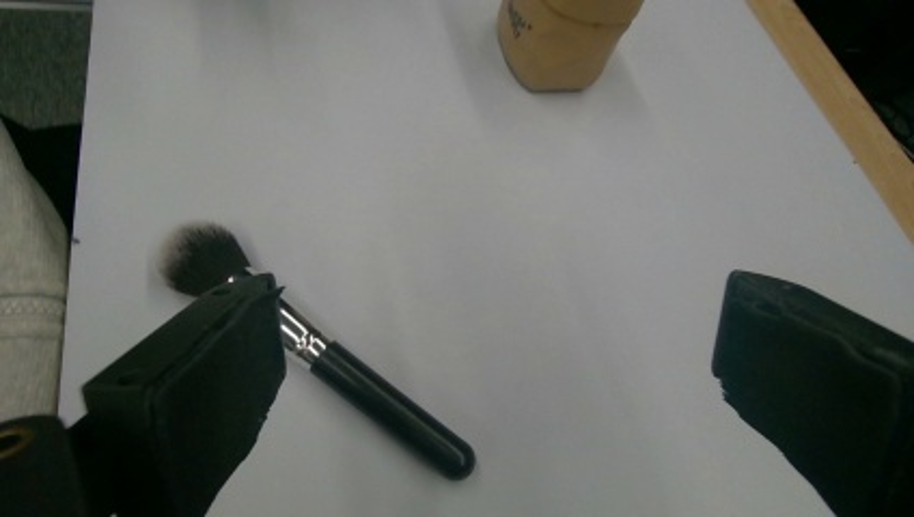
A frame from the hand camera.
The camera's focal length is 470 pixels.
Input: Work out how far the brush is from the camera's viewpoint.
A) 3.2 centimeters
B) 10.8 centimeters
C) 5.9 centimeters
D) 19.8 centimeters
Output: D
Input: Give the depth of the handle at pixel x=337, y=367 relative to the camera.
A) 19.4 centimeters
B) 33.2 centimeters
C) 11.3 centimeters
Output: A
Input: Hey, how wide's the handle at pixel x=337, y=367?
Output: 1.4 centimeters
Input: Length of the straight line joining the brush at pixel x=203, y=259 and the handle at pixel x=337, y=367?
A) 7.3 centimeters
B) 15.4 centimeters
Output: A
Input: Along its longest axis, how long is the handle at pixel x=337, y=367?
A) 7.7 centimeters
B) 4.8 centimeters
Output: A
